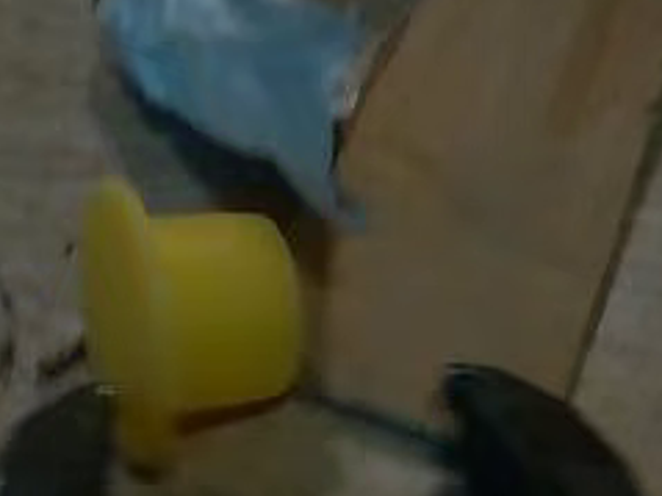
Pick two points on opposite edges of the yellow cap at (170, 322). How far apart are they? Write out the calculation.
True span: about 2.5 cm
Opposite edges: (85, 327), (306, 316)
Apparent span = sqrt((306 - 85)^2 + (327 - 316)^2) = 221 px
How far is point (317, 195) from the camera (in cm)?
12.0
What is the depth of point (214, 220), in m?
0.119
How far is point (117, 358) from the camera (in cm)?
11.9
